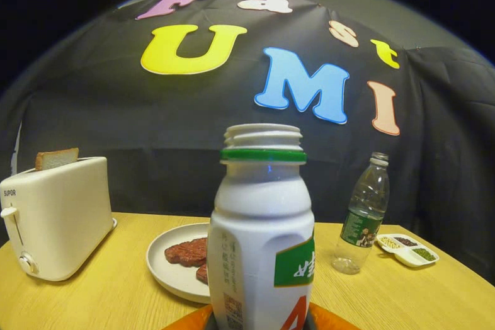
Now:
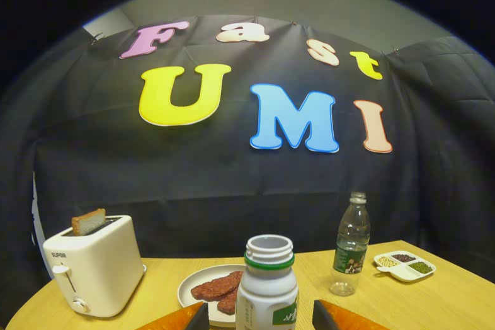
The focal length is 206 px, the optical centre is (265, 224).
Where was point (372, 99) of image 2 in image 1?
[386, 83]
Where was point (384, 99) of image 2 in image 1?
[398, 86]
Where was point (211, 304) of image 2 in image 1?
[188, 270]
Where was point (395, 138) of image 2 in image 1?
[404, 124]
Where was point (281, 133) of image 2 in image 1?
[289, 95]
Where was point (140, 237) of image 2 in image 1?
[116, 187]
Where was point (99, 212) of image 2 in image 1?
[72, 151]
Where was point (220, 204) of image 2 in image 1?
[211, 160]
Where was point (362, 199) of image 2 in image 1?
[384, 161]
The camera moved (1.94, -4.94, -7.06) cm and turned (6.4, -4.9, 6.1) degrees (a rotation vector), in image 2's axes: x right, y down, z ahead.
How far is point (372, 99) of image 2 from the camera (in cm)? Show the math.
In image 1: (386, 83)
Lens distortion: too large to triangulate
Depth by eye ≈ 66.1 cm
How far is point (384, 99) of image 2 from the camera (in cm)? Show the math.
In image 1: (398, 86)
Lens distortion: too large to triangulate
Depth by eye ≈ 67.7 cm
